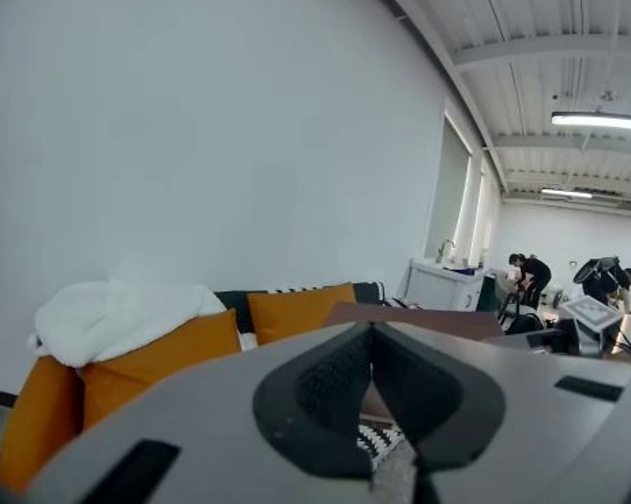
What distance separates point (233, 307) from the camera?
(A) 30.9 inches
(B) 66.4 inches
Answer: A
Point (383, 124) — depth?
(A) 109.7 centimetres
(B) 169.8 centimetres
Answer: A
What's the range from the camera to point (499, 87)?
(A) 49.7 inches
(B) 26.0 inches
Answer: A
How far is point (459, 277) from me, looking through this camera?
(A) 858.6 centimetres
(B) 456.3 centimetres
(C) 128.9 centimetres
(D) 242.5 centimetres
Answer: C
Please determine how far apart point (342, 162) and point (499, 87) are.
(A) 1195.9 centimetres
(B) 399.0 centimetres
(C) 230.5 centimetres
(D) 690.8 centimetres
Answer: C
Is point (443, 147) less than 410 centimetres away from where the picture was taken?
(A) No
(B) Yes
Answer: B
